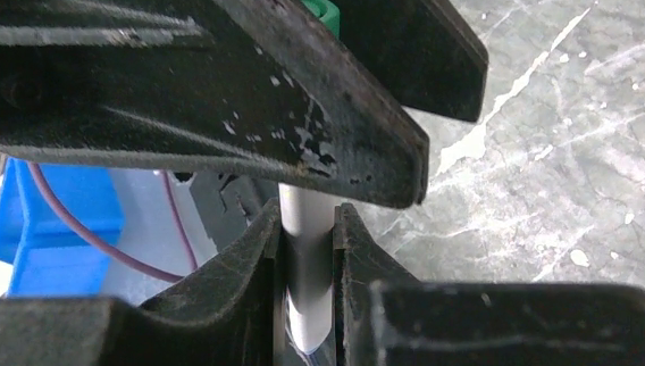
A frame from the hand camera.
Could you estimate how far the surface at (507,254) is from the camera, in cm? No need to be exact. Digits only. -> 26
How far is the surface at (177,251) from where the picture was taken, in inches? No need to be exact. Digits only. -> 21
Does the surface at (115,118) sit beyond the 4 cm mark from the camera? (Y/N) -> Y
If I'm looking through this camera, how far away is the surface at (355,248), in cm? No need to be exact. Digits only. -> 10
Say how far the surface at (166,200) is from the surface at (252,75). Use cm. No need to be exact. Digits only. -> 50
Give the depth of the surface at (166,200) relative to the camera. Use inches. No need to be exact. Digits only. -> 21
